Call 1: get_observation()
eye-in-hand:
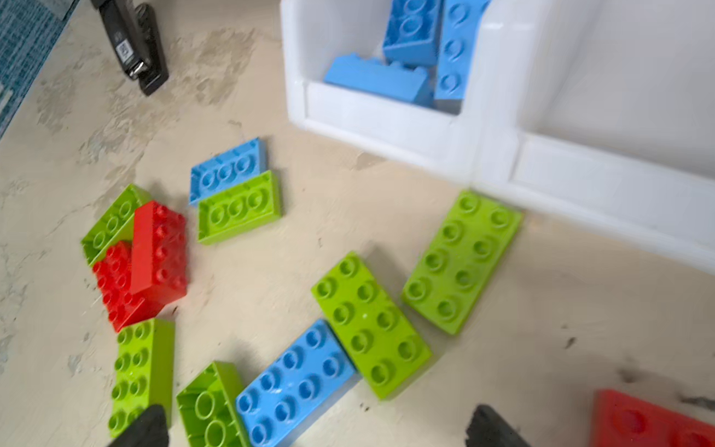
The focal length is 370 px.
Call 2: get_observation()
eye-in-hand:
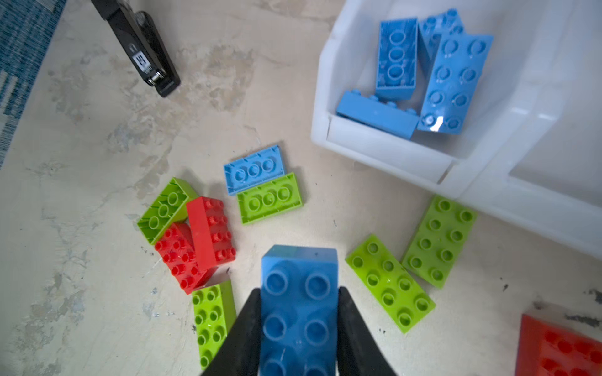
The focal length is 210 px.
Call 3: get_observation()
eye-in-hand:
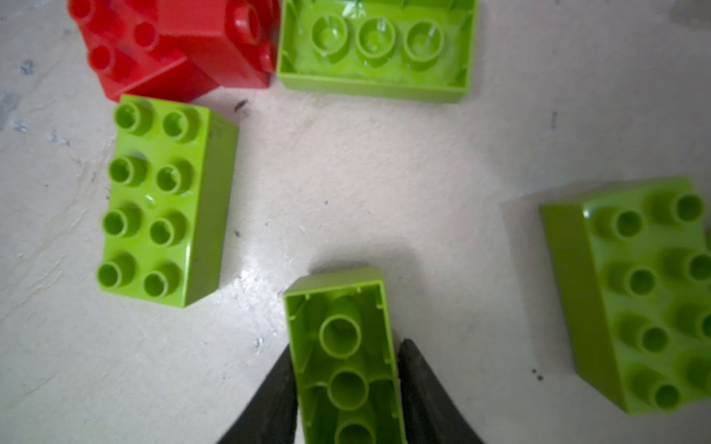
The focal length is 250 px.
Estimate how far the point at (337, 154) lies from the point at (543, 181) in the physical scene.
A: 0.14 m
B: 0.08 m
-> B
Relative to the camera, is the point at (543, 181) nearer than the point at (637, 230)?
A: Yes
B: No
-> B
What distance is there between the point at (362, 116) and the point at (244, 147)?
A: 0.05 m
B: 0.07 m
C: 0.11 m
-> A
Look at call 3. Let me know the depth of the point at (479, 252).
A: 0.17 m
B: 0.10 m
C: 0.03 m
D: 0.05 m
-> B
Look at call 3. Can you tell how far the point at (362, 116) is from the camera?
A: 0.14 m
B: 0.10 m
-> B
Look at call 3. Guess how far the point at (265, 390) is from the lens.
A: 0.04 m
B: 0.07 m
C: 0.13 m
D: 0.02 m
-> B
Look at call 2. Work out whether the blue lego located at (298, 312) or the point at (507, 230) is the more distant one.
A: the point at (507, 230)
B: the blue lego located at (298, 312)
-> A
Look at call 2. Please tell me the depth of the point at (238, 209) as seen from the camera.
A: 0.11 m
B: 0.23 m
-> B
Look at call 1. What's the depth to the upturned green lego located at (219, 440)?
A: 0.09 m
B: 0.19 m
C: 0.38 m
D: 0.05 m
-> B
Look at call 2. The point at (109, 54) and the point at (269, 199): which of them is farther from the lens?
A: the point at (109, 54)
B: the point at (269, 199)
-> A
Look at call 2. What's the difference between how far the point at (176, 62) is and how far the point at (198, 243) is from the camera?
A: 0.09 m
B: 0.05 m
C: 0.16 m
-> A
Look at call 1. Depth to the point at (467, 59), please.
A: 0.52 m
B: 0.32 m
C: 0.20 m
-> C
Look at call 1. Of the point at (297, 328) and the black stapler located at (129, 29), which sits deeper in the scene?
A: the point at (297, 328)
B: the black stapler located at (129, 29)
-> B
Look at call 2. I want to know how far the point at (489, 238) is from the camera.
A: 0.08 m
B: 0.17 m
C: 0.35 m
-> B
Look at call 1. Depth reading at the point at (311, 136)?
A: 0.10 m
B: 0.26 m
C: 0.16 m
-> B
